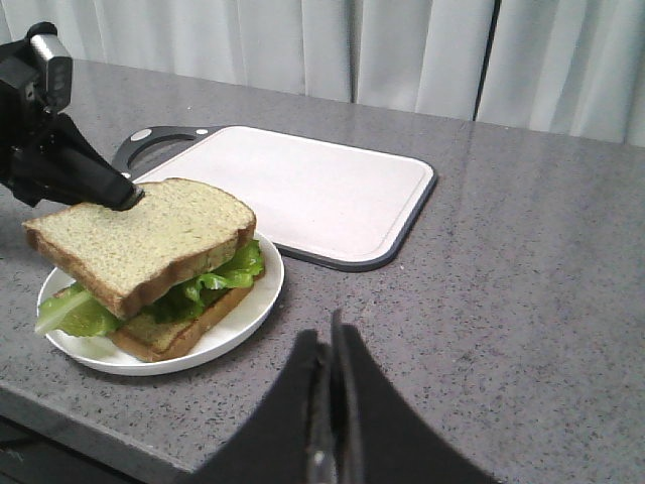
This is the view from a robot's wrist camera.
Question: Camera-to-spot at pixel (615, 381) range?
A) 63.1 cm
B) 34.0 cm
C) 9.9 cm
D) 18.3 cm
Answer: B

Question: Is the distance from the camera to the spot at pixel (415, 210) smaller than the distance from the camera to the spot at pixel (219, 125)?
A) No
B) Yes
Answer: B

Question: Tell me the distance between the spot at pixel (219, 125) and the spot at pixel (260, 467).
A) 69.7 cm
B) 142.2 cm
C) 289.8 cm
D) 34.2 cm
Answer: A

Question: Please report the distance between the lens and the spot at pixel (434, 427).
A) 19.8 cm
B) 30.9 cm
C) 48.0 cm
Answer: B

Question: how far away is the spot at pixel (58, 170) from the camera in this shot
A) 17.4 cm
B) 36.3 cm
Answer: B

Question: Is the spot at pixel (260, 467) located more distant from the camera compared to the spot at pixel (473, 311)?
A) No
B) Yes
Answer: A

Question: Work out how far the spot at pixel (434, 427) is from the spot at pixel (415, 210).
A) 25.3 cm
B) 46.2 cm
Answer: A

